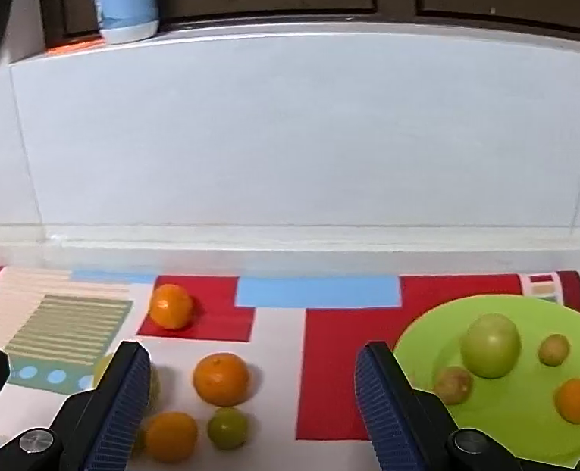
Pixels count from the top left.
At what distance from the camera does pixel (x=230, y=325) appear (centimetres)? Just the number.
41.7
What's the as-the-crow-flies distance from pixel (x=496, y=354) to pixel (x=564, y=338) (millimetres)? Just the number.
74
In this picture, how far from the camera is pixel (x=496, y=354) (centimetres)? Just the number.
32.1
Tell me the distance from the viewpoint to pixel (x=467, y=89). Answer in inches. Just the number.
15.3
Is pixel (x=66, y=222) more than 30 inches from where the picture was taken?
no
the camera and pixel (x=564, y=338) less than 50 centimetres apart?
yes
